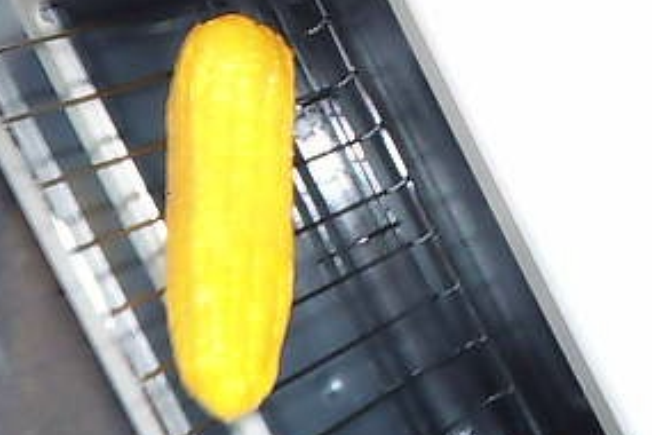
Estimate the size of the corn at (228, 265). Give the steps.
Actual span ~ 13.2 cm
Edge pixels: (227, 420), (232, 14)
Apparent span = sqrt((232 - 227)**2 + (420 - 14)**2) = 406 px
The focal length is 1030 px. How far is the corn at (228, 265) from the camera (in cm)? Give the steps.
Distance = focal length * actual span / apparent span = 1030 * 13.2 / 406 = 33.5 cm
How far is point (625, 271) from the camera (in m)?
0.263
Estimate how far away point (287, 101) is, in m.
0.334
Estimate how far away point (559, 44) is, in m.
0.275
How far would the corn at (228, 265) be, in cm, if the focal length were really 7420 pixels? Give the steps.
Distance = focal length * actual span / apparent span = 7420 * 13.2 / 406 = 241.2 cm
